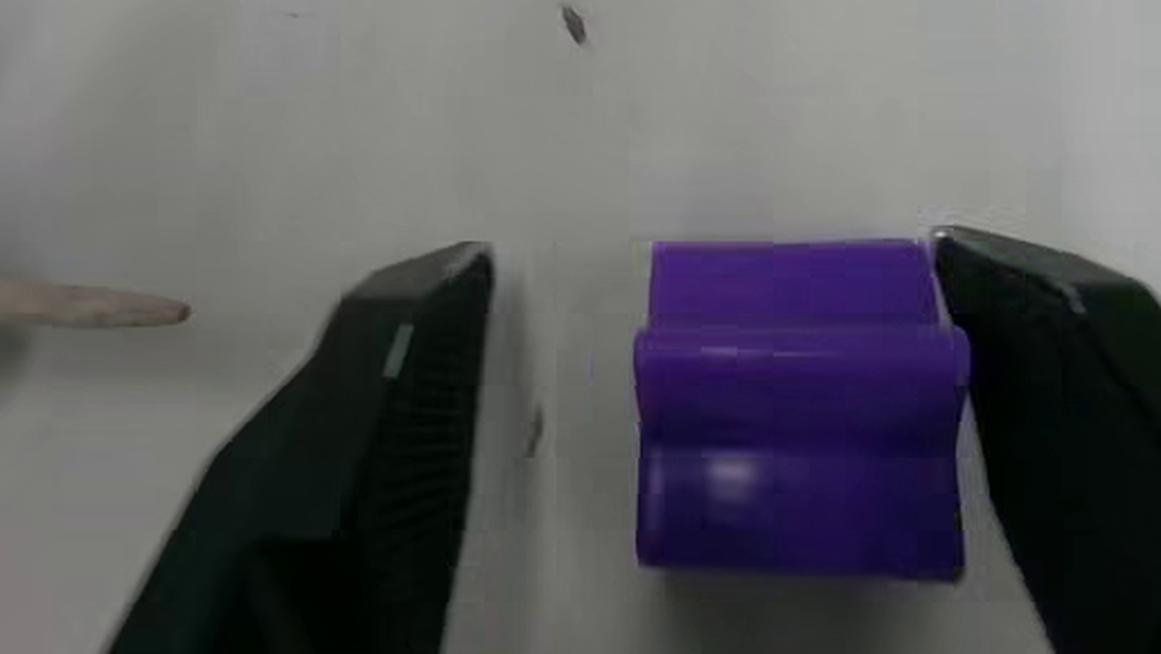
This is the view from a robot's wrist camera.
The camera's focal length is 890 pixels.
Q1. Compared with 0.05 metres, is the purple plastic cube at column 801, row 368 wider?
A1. No

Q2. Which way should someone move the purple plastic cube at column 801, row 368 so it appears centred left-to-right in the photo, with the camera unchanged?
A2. Left

